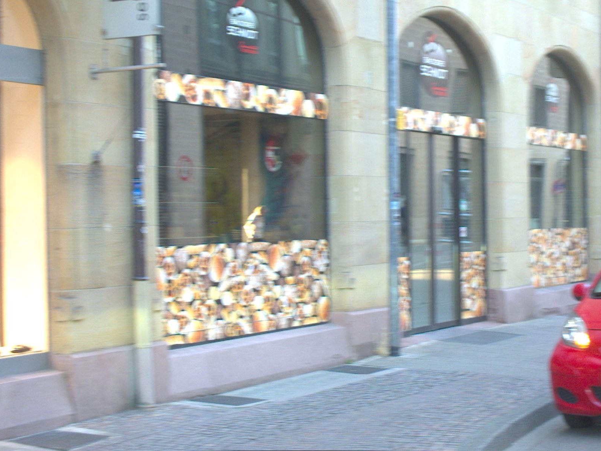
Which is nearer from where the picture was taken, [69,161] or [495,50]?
[69,161]

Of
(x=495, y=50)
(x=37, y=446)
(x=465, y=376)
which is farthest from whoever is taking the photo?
(x=495, y=50)

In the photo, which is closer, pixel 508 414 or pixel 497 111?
pixel 508 414

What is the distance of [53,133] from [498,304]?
8.34 meters

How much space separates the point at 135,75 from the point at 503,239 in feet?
26.2

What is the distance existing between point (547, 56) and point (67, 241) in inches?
380

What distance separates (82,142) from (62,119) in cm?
21

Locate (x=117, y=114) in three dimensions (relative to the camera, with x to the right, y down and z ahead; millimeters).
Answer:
(-1313, -796, 9253)

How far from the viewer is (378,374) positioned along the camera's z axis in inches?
471

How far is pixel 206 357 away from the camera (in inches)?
409

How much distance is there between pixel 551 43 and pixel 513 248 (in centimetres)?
301

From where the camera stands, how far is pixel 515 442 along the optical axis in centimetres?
864

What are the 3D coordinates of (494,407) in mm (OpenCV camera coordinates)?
(1497, 1397, 9949)

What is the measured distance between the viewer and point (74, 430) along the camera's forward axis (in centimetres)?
879

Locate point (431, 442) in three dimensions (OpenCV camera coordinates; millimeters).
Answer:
(858, 1415, 8470)

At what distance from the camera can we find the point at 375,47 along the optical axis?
12.8 m

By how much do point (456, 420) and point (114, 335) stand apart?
8.40ft

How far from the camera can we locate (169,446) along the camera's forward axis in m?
8.40

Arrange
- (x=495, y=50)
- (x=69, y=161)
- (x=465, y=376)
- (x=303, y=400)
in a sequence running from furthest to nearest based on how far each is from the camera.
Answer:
1. (x=495, y=50)
2. (x=465, y=376)
3. (x=303, y=400)
4. (x=69, y=161)

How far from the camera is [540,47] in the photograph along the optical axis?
16.9 meters

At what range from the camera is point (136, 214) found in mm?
9429

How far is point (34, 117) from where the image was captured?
30.1 ft

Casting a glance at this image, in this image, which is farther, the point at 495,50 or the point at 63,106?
the point at 495,50
